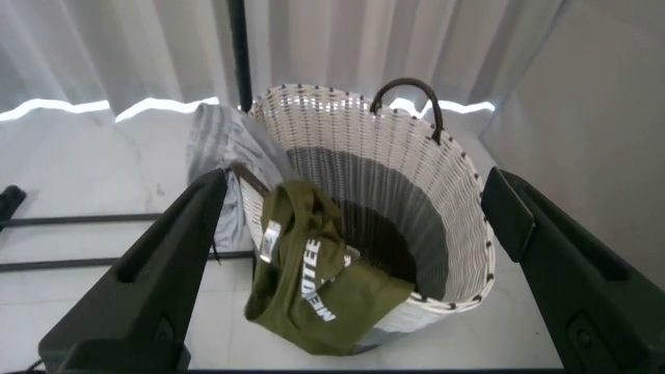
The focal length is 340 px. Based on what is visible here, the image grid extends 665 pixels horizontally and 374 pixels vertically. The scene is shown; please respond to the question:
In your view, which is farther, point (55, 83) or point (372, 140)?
point (55, 83)

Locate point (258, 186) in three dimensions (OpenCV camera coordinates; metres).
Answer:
(-0.088, 0.001, 0.412)

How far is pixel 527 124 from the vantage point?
116.5 centimetres

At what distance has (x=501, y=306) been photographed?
2.852 ft

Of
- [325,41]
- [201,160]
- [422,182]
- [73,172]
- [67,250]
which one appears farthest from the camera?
[325,41]

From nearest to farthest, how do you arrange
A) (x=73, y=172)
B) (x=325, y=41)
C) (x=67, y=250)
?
(x=67, y=250) → (x=73, y=172) → (x=325, y=41)

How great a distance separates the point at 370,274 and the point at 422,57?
1.164 meters

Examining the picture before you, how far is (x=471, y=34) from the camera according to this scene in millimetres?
1284

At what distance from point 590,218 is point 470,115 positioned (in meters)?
0.700

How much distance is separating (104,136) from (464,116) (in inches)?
56.34

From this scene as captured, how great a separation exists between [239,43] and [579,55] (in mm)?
1015

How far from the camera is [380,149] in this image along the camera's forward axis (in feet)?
2.286

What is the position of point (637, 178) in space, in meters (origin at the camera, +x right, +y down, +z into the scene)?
(0.766, -0.019, 0.830)

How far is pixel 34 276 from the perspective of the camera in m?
0.814

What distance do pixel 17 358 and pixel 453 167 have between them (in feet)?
3.149

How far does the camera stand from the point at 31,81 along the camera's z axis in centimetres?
126.6

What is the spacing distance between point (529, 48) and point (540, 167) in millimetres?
532

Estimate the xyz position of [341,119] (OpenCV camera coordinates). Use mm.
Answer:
(23, -138, 708)

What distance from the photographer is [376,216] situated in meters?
0.833

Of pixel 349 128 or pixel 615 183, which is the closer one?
pixel 349 128

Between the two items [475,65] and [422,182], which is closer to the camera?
[422,182]

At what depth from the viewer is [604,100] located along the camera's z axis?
36.29 inches

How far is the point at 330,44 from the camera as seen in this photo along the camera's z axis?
4.136 feet
